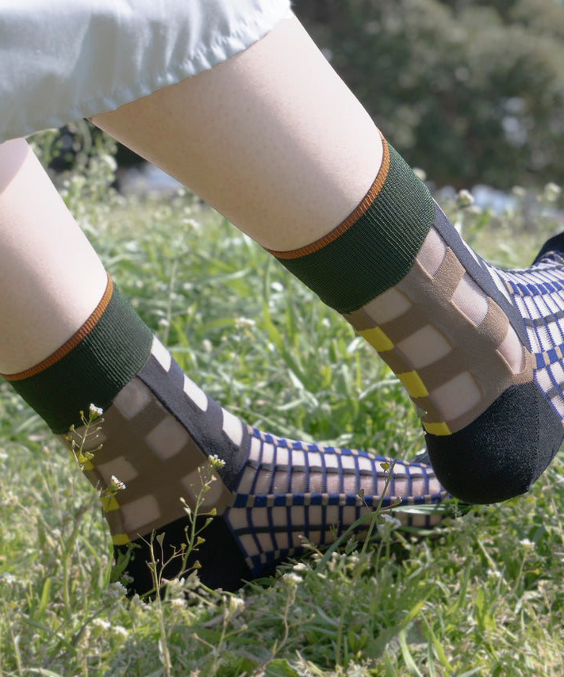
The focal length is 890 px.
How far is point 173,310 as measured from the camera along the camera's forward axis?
221 centimetres

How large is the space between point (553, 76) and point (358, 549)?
1554 cm

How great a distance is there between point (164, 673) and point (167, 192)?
3.58 metres

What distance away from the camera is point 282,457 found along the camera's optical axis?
124 centimetres

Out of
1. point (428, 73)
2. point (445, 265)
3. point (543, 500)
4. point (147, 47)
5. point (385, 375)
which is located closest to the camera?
point (147, 47)

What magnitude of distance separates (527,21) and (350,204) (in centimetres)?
1696

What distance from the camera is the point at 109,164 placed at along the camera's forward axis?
2.40 m

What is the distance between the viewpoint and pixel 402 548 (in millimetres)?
1270

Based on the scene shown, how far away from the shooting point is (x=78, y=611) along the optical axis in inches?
42.0

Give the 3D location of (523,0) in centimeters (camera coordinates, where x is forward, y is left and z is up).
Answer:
(1614, -444, 622)

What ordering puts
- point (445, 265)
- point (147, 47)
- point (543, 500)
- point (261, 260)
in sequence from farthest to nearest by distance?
point (261, 260) > point (543, 500) > point (445, 265) > point (147, 47)

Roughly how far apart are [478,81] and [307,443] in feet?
50.2

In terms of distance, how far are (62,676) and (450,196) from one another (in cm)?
166

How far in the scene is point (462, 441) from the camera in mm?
1039

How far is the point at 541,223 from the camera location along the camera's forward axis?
7.93 ft

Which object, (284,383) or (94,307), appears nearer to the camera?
(94,307)

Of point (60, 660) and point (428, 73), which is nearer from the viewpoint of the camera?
point (60, 660)

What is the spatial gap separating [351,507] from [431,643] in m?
0.25

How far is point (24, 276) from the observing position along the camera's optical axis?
1011 millimetres

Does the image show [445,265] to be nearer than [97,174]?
Yes

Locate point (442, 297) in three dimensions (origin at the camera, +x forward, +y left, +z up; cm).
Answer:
(100, -18, 5)

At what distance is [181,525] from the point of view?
1.16 metres

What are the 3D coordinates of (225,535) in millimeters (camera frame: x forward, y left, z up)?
(1191, 74, -261)
